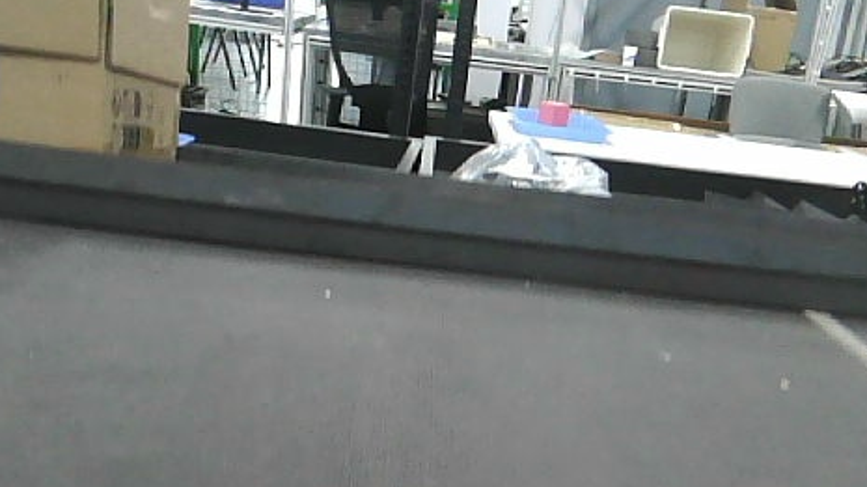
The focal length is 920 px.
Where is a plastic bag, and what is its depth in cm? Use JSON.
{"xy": [521, 163], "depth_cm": 158.1}
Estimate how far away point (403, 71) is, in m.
1.841
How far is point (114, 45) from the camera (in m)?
0.898
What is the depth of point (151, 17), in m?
0.976
